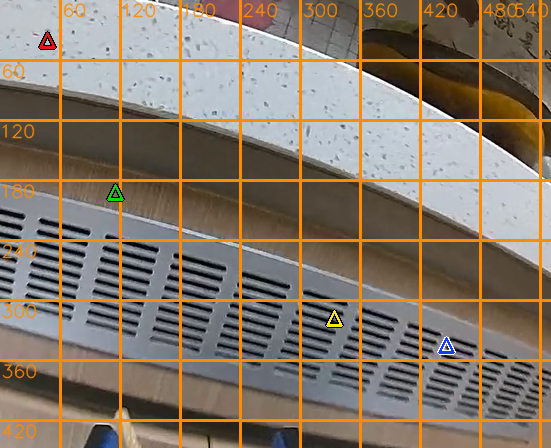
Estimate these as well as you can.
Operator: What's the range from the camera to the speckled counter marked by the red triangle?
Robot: 17.6 centimetres.
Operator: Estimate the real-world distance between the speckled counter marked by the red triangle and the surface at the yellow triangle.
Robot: 21.4 centimetres.
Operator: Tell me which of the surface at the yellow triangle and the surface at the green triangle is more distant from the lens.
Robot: The surface at the yellow triangle.
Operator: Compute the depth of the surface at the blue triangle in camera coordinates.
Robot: 28.0 centimetres.
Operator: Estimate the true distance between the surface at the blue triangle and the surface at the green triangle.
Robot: 22.8 centimetres.
